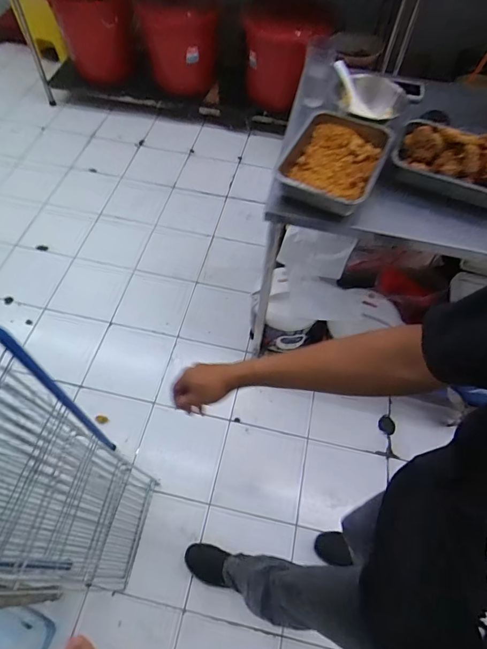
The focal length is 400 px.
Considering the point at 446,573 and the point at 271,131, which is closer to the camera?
the point at 446,573

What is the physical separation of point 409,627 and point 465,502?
0.695 feet

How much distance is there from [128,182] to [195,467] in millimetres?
1670

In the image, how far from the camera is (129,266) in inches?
79.12

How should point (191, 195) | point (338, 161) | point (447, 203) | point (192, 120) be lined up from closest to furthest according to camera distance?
point (447, 203) < point (338, 161) < point (191, 195) < point (192, 120)

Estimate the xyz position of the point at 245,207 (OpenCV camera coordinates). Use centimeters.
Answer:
(1.0, -63.1, 212.9)

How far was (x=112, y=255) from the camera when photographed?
214.5 cm

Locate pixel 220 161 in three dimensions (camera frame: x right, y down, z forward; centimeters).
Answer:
(-13.9, -99.8, 241.9)

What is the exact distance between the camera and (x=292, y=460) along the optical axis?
148.7cm

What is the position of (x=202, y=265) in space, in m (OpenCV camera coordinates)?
(-0.213, -0.301, 2.036)

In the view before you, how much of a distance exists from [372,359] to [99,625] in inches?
48.19

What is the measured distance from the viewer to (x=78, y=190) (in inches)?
91.28

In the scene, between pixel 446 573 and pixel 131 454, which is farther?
pixel 131 454

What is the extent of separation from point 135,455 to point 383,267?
43.56 inches

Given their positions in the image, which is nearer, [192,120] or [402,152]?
[402,152]

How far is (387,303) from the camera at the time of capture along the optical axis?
4.369 ft

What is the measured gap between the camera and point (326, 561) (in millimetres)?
1265

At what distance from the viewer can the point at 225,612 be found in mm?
1228

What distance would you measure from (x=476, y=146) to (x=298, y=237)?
61.3 centimetres

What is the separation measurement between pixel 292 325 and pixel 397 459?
0.649 meters

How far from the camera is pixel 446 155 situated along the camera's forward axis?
2.889ft

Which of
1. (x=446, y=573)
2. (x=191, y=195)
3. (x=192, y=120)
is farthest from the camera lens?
(x=192, y=120)

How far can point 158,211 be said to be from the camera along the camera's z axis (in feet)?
7.471
